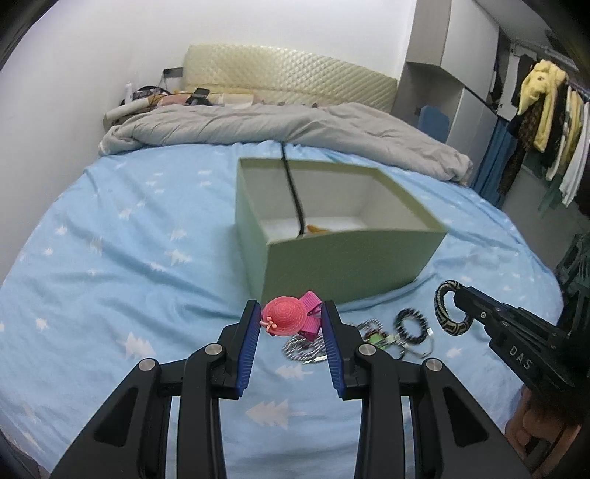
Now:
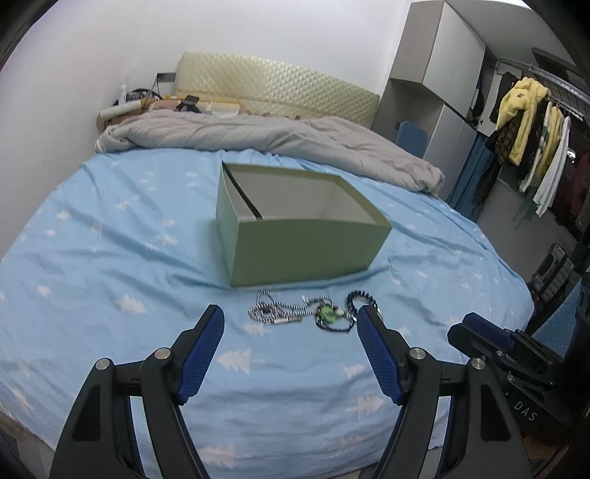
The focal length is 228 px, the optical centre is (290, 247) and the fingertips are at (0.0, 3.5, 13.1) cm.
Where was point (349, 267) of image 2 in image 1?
[396, 280]
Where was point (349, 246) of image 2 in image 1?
[401, 259]
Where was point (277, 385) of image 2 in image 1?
[322, 440]
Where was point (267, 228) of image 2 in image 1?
[304, 246]
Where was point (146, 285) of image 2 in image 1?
[152, 319]
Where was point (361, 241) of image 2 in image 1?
[413, 251]
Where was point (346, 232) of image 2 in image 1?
[400, 243]
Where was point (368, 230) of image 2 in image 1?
[422, 238]
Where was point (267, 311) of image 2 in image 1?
[305, 346]
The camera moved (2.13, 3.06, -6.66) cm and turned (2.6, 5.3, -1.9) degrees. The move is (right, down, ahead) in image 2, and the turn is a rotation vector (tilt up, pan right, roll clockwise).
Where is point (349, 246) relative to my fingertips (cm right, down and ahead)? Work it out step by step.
Same point in image 1: (401, 259)
Lens distortion: too large to triangulate
Depth by eye ~ 32.5 cm
Right of the camera ~ 8.7 cm
Down from the camera ~ -0.1 cm
Offset = (right, down, depth) - fingertips = (8.7, -0.1, 32.5) - (0.0, 3.5, 13.1) = (8.7, -3.6, 19.4) cm
Between the fingers? no
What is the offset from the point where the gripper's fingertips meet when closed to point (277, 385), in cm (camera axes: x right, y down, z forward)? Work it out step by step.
Same point in image 1: (322, 440)
Lens distortion: too large to triangulate
Depth by eye ~ 20.2 cm
Right of the camera ~ -1.3 cm
Down from the camera ~ 14.2 cm
Offset = (right, down, depth) - fingertips = (-1.3, 14.2, 20.2) - (0.0, 3.5, 13.1) = (-1.3, 10.7, 7.1) cm
Between the fingers? no
